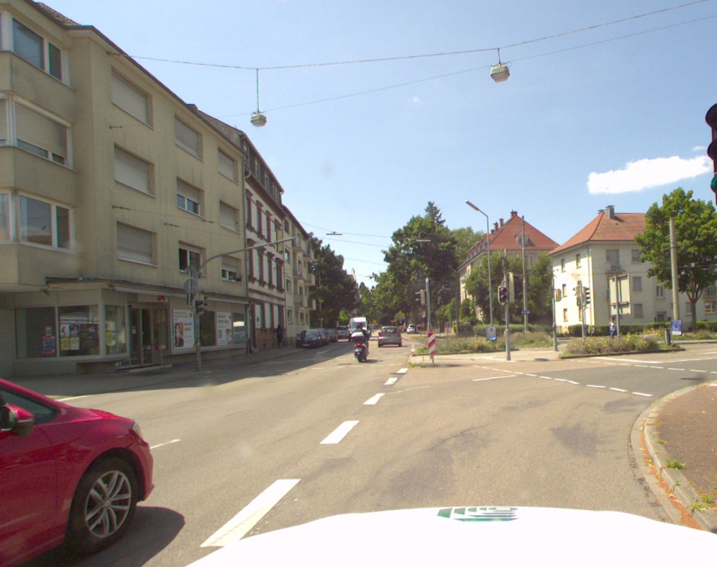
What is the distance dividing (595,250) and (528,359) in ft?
117

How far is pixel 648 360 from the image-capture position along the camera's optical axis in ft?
51.3

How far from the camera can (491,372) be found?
13.9 metres

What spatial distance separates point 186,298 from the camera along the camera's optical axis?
921 inches

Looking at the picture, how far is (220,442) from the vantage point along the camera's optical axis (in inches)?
279

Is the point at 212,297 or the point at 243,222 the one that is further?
the point at 243,222

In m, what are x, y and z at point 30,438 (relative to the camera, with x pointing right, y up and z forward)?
(-1.86, -0.92, 3.37)

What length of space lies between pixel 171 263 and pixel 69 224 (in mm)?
5005

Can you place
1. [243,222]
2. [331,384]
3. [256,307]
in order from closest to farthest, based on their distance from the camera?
[331,384] → [243,222] → [256,307]

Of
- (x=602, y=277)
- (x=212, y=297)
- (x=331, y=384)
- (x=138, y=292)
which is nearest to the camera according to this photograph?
(x=331, y=384)

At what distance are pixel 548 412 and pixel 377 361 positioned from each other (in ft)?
45.0

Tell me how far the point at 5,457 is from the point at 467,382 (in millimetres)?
10040

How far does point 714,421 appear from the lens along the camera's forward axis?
18.1 feet

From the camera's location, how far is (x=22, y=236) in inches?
741

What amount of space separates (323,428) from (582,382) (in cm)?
658

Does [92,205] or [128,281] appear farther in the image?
[128,281]

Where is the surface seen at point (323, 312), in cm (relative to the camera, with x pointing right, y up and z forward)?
(-459, -456, 7940)

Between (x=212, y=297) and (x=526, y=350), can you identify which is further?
(x=212, y=297)

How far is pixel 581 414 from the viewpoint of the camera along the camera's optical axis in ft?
23.6

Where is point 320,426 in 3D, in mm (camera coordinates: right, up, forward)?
(-514, -2128, 7620)

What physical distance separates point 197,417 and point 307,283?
48102 millimetres

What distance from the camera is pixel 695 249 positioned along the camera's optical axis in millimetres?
33641

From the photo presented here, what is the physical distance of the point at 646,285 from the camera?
4764 centimetres
